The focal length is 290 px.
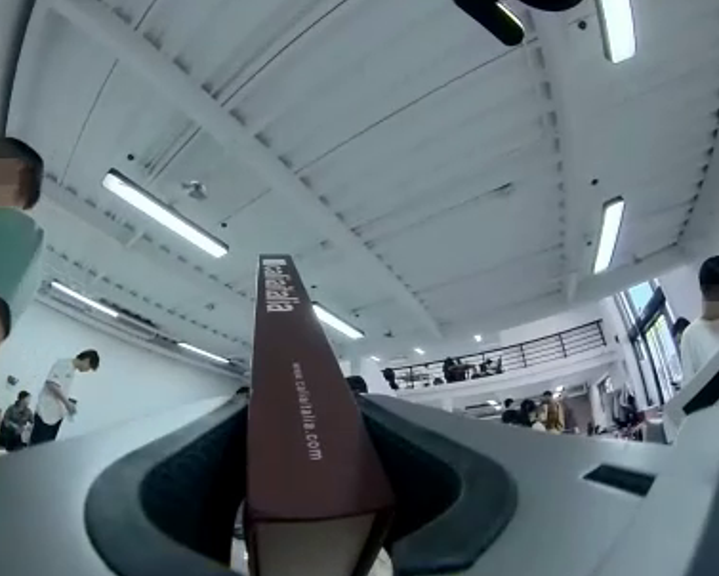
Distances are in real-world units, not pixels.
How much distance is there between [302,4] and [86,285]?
14.786ft

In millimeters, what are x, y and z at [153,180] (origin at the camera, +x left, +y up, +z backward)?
(1713, 900, -1913)

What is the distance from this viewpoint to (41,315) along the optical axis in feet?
9.532

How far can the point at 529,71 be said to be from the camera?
144.4cm

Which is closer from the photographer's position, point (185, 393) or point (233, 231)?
point (233, 231)

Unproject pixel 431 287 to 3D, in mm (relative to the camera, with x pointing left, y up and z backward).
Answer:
(-909, 5, -3671)

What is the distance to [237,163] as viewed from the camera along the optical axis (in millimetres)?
1886

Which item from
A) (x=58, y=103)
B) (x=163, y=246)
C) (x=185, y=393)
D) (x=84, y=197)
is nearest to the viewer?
(x=58, y=103)

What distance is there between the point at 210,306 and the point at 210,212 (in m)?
2.140

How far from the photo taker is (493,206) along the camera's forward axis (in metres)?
2.487

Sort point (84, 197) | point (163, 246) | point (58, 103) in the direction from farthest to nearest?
point (163, 246)
point (84, 197)
point (58, 103)

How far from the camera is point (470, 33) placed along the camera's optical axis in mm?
1251

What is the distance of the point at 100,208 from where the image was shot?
2.106 m

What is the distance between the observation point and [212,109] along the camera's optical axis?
4.660 feet

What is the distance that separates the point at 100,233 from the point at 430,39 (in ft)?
10.934

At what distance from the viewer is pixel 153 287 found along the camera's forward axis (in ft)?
11.418

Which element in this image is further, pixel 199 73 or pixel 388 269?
pixel 388 269

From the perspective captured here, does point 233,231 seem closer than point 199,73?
No

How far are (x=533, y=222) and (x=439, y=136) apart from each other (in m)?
1.478

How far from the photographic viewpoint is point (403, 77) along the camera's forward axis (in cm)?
147.4

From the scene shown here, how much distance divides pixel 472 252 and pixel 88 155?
381.7 cm

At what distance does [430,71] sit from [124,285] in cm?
460.3

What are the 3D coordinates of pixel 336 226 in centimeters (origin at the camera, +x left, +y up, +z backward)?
(19.0, 53.8, -246.5)
